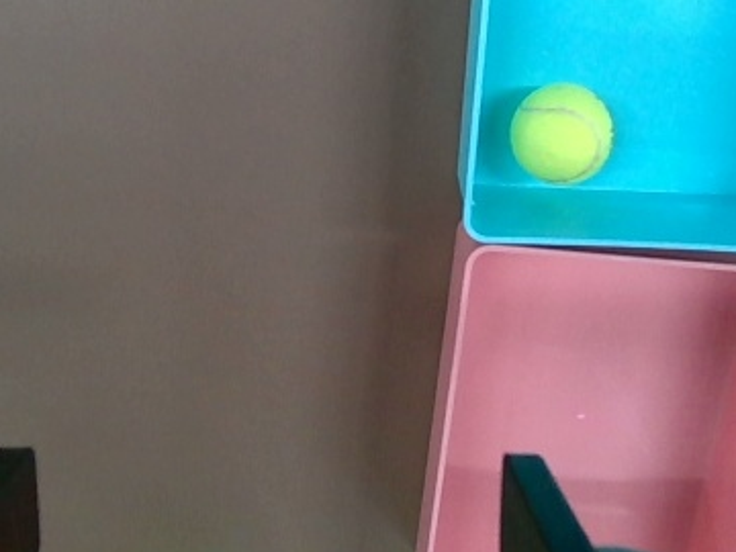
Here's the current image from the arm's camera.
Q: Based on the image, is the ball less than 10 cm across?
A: yep
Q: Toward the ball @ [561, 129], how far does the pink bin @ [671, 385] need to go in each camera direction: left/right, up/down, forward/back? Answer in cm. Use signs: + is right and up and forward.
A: [-11.6, +18.8, -10.4]
